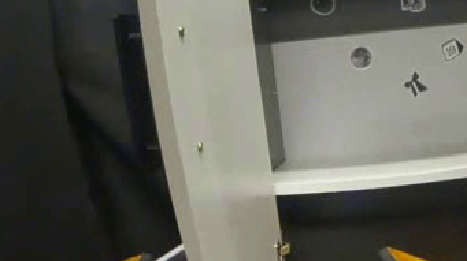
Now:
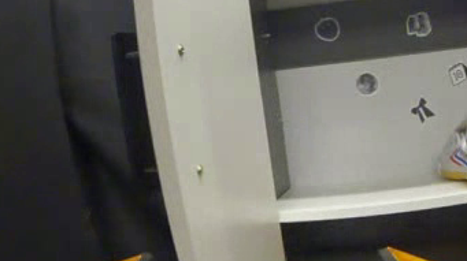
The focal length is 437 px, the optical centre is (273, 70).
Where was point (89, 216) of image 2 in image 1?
[88, 188]
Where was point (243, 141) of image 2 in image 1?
[240, 117]
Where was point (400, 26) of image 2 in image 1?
[395, 2]
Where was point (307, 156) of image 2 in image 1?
[302, 129]
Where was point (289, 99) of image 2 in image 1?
[284, 72]
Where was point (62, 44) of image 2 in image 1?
[58, 20]
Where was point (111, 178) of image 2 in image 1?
[109, 152]
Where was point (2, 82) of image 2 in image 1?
out of view
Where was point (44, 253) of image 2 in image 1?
[44, 228]
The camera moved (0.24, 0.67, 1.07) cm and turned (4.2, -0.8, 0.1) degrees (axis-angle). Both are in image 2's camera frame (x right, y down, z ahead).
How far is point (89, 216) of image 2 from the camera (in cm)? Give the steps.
In image 1: (88, 188)
Lens distortion: too large to triangulate
Depth by eye: about 94.3 cm
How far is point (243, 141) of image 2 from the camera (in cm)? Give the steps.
In image 1: (240, 117)
Lens distortion: too large to triangulate
Depth by eye: about 40.0 cm
